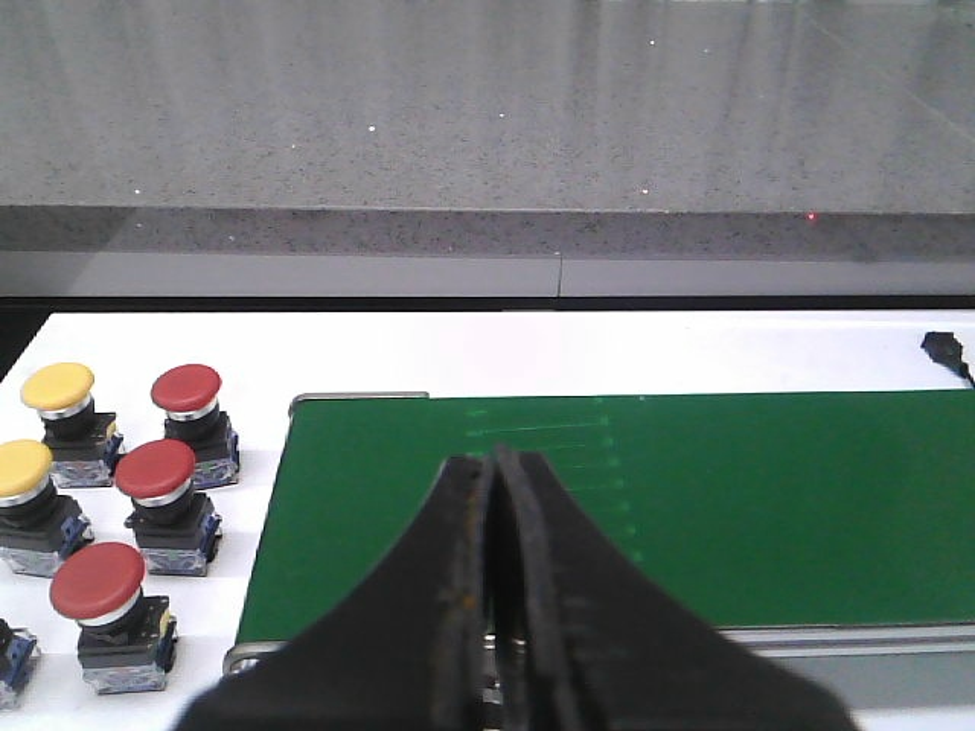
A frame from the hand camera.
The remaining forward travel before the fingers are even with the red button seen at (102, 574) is 18.0 cm.
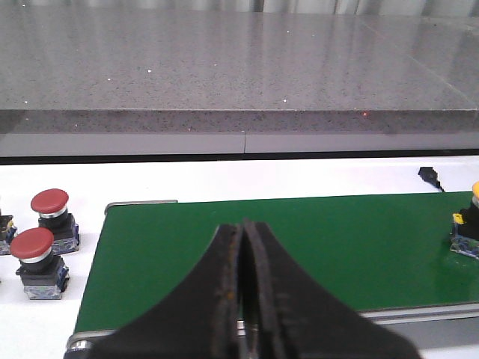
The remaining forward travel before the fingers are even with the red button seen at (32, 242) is 21.4 cm.
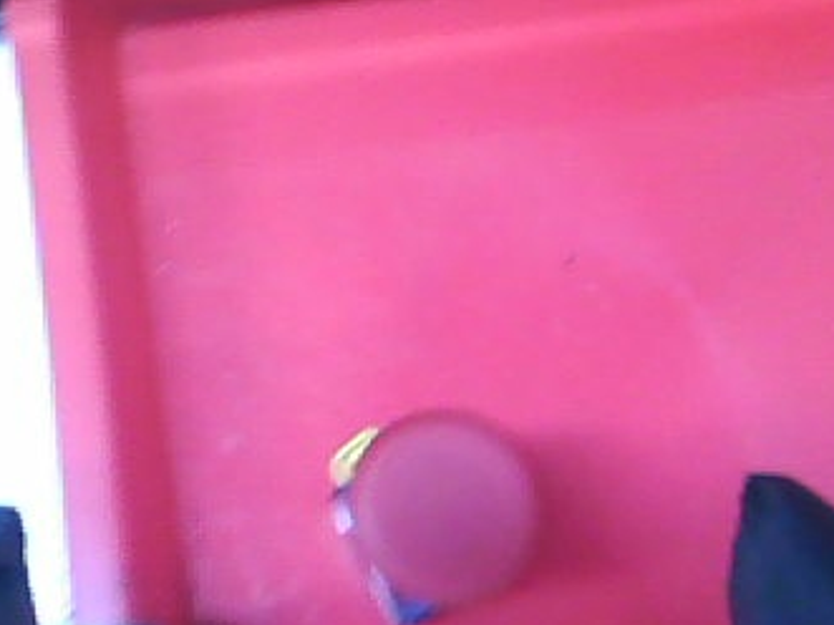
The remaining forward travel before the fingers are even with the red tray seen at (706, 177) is 23.6 cm.
